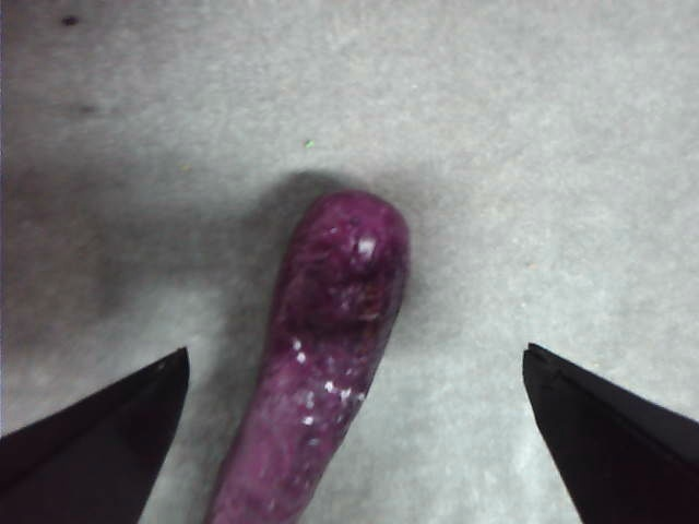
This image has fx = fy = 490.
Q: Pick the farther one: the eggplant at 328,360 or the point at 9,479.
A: The eggplant at 328,360, by depth.
